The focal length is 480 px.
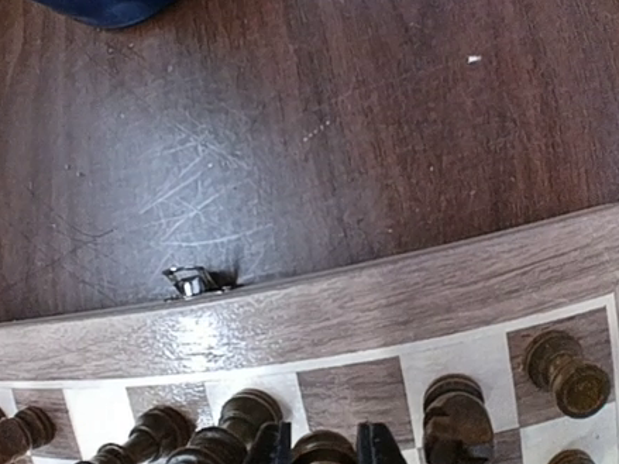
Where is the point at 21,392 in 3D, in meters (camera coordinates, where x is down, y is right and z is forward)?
(0.067, -0.115, 0.162)

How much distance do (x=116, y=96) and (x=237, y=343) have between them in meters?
0.11

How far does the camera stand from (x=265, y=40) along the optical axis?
0.16m

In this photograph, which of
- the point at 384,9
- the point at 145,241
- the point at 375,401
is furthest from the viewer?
the point at 145,241

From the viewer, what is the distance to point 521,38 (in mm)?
144

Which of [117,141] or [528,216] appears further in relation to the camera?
[117,141]

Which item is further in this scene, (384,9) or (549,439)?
(384,9)

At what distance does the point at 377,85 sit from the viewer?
155mm

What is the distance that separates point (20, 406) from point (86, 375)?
44mm

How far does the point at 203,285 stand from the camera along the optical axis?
157 millimetres

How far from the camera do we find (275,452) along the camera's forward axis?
0.08 m

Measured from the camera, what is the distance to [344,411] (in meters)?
0.13

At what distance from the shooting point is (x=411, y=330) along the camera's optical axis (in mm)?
130

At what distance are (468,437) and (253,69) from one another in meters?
0.14

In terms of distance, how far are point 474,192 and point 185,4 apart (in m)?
0.13

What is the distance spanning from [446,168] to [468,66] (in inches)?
1.41

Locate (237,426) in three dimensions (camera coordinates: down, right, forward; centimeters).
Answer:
(5.4, -2.0, 12.5)

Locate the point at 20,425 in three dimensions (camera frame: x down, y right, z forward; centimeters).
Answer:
(7.4, -10.6, 14.6)

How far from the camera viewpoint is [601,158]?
5.46 inches

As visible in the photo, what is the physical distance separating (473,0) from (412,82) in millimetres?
38

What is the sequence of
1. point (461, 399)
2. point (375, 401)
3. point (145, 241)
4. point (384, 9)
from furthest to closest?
1. point (145, 241)
2. point (384, 9)
3. point (375, 401)
4. point (461, 399)

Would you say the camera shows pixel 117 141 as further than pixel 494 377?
Yes

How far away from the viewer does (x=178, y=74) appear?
0.17m
